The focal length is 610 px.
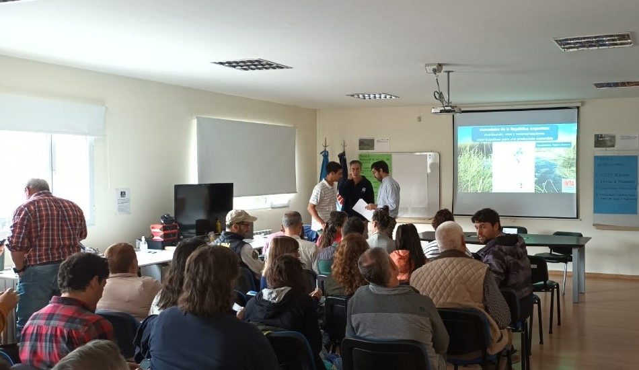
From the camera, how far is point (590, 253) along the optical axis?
9602 millimetres

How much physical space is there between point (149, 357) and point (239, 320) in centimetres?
76

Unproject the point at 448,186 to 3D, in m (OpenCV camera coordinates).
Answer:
(2.20, 0.02, 10.42)

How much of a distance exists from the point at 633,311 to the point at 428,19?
188 inches

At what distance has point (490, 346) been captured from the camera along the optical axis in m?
3.77

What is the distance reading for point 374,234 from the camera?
5301 mm

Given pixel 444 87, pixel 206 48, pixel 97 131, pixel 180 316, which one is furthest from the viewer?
pixel 444 87

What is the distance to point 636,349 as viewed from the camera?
217 inches

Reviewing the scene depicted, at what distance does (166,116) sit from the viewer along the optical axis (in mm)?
7625

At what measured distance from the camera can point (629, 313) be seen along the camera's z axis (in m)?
7.00

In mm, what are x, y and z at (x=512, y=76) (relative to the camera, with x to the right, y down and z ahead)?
(2262, -1275, 7195)

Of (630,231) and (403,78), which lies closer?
(403,78)

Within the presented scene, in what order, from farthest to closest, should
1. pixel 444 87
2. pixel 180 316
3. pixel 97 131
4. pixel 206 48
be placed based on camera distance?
pixel 444 87 > pixel 97 131 > pixel 206 48 > pixel 180 316

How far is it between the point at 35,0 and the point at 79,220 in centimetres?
198

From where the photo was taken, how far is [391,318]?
3.05 meters

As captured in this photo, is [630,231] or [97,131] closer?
[97,131]

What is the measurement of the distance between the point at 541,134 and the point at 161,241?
6226 mm

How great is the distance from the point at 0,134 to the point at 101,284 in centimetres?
369

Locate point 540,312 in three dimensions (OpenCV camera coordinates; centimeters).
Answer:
(209, 121, 580)

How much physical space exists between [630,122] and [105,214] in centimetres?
762

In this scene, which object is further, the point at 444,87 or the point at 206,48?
the point at 444,87

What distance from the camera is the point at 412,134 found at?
34.8 feet

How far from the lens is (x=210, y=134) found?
8.35m
